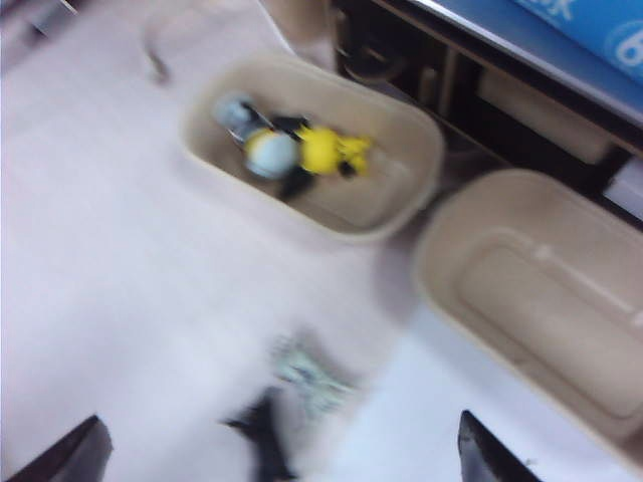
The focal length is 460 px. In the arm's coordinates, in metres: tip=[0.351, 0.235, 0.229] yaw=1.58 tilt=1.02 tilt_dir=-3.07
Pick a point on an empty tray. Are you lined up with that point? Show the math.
Empty tray: pixel (542, 301)
Going straight down, the gripper lands at: (344, 453)
Gap right in the image ~ 0.128 m
Gap up in the image ~ 0.092 m
Image right, in the arm's axes = (cos(yaw), sin(yaw)) = (cos(1.58), sin(1.58)) = (-0.009, 1.000)
Image up, in the arm's axes = (-sin(yaw), cos(yaw)) = (-1.000, -0.009)
Move = gap right * image right + gap up * image up = 0.128 * (-0.009, 1.000) + 0.092 * (-1.000, -0.009) = (-0.093, 0.127) m
Goal = tip + move = (0.351, 0.235) + (-0.093, 0.127) = (0.258, 0.362) m
Length of the move = sqrt((-0.093)**2 + 0.127**2) = 0.157 m
Lined up (within 0.02 m)? 0.157 >= 0.02, so no
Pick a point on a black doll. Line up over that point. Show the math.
Black doll: pixel (263, 434)
Going straight down, the gripper lands at: (344, 453)
Gap right in the image ~ -0.049 m
Gap up in the image ~ 0.008 m
Image right, in the arm's axes = (cos(yaw), sin(yaw)) = (cos(1.58), sin(1.58)) = (-0.009, 1.000)
Image up, in the arm's axes = (-sin(yaw), cos(yaw)) = (-1.000, -0.009)
Move = gap right * image right + gap up * image up = -0.049 * (-0.009, 1.000) + 0.008 * (-1.000, -0.009) = (-0.008, -0.049) m
Goal = tip + move = (0.351, 0.235) + (-0.008, -0.049) = (0.343, 0.186) m
Length of the move = sqrt((-0.008)**2 + (-0.049)**2) = 0.050 m
Lined up already (within 0.02 m)? 0.050 >= 0.02, so no
